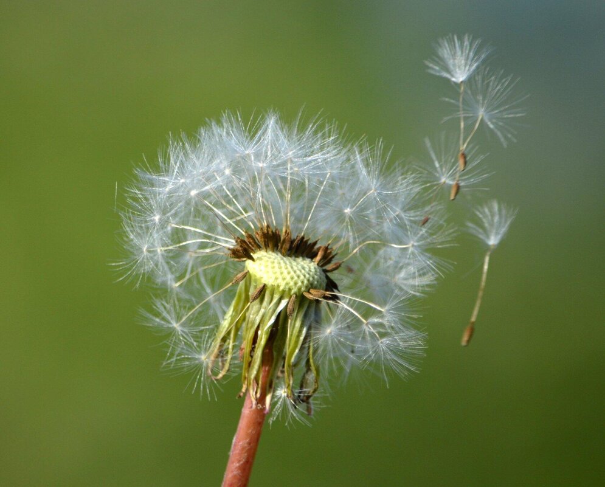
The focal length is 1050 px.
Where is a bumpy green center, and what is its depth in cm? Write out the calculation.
Position in the image: (286, 272)
Endpoints: (245, 263), (325, 281)
Apparent size = √((325 − 245)² + (281 − 263)²) = 82 px
True size ≈ 1.0 cm
Distance = focal length × true size ÷ apparent size = 1050 × 1.0 ÷ 82 = 12.8 cm
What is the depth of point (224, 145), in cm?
14.6
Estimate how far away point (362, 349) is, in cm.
13.9
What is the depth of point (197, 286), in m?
0.152
